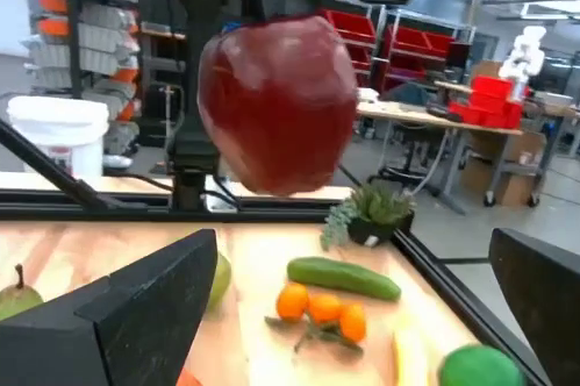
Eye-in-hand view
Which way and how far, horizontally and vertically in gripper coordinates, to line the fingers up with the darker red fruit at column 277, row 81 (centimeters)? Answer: left: 2.5 centimeters and up: 4.0 centimeters
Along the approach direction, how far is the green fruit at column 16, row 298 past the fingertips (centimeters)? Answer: 15.9 centimeters
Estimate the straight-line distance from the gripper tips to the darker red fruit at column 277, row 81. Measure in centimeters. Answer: 6.6 centimeters
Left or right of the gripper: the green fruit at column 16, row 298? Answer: left
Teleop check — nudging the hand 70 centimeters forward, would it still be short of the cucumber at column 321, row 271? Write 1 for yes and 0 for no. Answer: 0
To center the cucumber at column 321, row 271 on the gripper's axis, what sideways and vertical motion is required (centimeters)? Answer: left: 0.5 centimeters and down: 25.0 centimeters
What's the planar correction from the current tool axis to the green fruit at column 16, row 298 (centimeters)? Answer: left: 26.2 centimeters and down: 14.7 centimeters
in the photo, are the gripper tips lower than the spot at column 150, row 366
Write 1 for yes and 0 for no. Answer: 0
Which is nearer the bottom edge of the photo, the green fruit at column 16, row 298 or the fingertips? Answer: the green fruit at column 16, row 298
